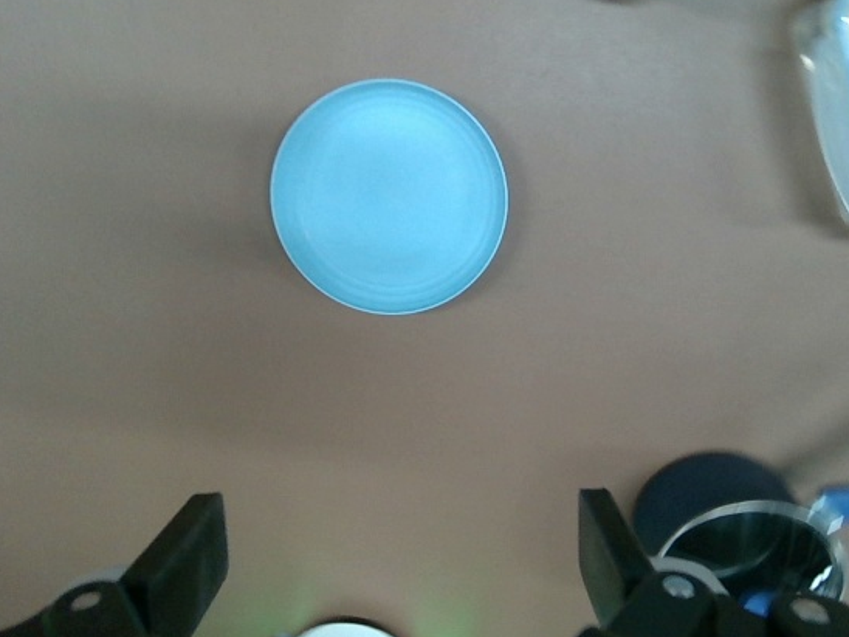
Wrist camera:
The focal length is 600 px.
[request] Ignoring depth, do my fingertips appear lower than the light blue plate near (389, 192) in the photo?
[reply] Yes.
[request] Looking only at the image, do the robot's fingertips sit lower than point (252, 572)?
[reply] No.
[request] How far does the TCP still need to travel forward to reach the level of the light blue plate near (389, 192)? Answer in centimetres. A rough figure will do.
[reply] About 37 centimetres.
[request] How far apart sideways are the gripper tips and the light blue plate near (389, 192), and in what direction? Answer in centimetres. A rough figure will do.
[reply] Probably 3 centimetres left.
